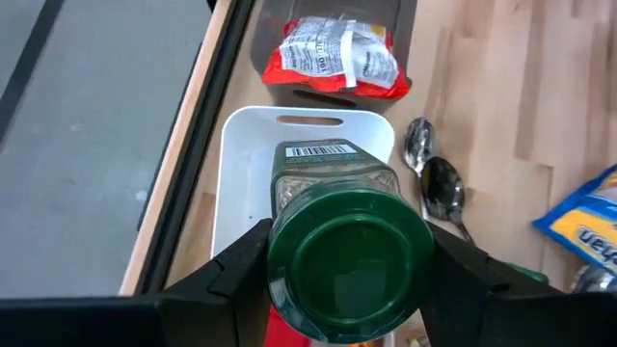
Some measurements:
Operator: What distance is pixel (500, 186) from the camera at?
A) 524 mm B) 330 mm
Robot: B)
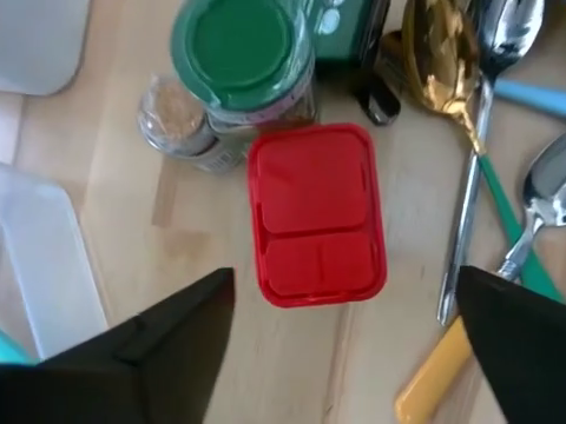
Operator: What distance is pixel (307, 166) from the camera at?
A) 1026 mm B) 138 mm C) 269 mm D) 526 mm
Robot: B)
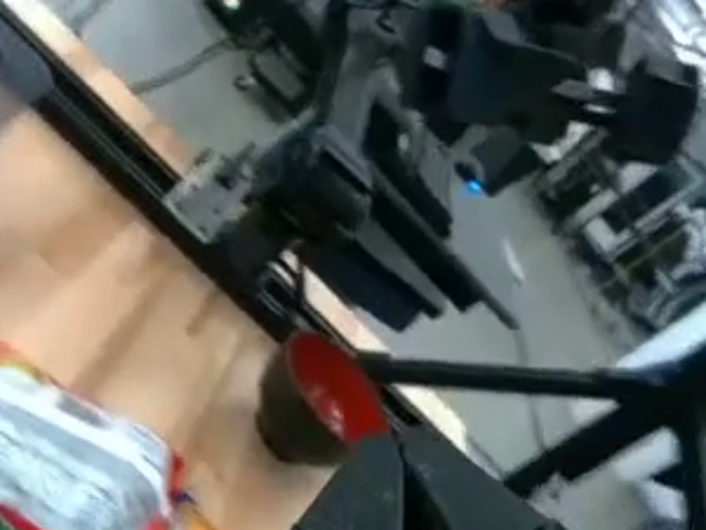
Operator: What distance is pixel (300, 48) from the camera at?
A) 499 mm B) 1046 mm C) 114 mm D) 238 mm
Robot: B)
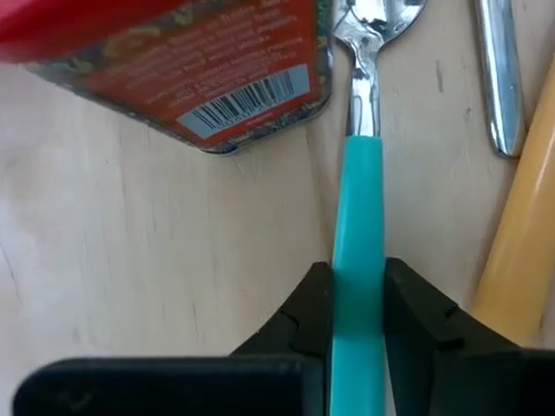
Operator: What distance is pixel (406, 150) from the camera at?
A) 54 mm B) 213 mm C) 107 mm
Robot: C)
